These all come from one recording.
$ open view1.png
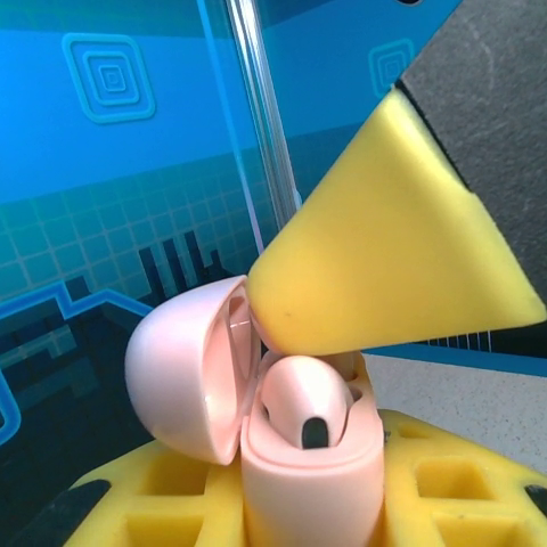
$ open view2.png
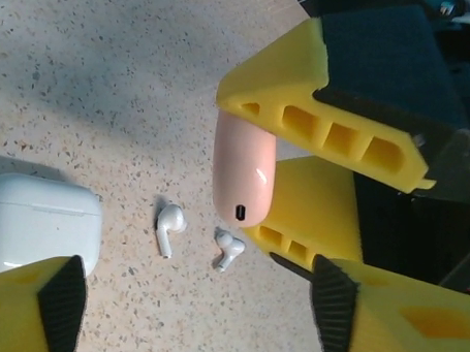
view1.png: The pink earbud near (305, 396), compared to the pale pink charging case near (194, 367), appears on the right side in the image.
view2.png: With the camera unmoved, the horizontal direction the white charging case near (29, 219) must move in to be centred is right.
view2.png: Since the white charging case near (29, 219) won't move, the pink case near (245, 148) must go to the left in the image to meet it.
